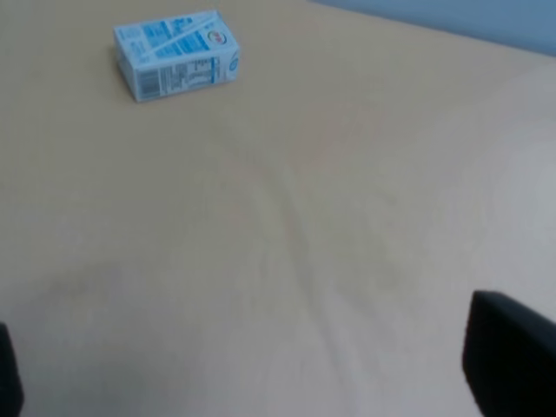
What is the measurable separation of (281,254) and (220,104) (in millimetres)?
168

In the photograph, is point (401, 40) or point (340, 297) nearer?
point (340, 297)

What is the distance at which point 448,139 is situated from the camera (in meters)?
0.510

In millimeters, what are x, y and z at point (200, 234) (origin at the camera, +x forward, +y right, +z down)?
(421, -66, 11)

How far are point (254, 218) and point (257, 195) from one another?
2.3 cm

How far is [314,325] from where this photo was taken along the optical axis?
1.277 feet

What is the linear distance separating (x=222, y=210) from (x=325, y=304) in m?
0.114

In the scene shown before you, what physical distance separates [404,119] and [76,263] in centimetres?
32.4

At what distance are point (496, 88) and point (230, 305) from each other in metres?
0.368

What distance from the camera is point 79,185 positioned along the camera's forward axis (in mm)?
433

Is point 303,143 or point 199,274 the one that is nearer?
point 199,274

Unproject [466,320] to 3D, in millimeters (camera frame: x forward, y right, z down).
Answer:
(406, 138, 76)

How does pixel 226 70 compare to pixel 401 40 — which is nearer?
pixel 226 70

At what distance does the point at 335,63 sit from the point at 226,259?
0.846ft

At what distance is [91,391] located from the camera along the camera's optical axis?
34.6 cm

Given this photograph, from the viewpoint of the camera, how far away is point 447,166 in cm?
49.1

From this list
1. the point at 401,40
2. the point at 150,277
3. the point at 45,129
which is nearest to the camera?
the point at 150,277

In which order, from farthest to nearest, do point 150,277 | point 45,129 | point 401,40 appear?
1. point 401,40
2. point 45,129
3. point 150,277

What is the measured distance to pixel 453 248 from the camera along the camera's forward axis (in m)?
0.441

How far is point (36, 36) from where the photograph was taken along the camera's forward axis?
0.524 m

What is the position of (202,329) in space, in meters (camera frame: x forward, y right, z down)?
(0.378, -0.057, 0.078)

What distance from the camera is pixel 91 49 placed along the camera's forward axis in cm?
52.2

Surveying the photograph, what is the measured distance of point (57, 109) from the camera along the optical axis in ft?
1.560
